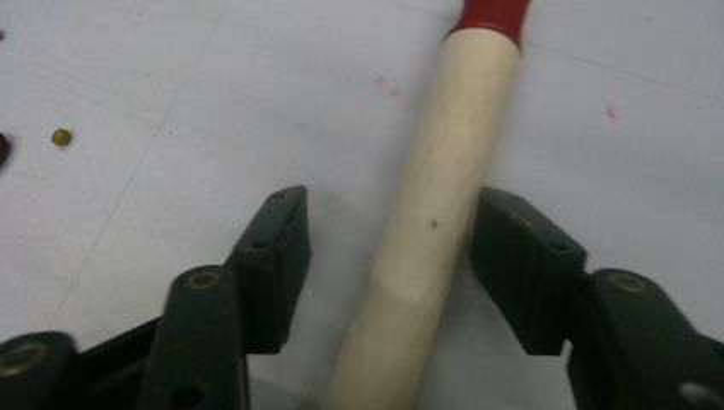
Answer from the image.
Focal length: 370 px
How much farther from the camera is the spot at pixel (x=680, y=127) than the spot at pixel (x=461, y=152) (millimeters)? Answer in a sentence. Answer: The spot at pixel (x=680, y=127) is 29 mm farther back.
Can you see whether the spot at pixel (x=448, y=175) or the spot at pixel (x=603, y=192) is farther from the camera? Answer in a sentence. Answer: My answer is the spot at pixel (x=603, y=192).
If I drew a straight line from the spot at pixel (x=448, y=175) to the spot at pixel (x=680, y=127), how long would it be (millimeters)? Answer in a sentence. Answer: That's roughly 92 mm.
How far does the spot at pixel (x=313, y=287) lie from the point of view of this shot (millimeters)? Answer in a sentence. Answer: That's 106 mm.
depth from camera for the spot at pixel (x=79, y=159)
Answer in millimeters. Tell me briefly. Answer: Around 115 mm.
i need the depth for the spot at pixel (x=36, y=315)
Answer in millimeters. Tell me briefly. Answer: Around 103 mm.
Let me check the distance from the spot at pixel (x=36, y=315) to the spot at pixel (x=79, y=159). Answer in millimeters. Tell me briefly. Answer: Roughly 47 mm.
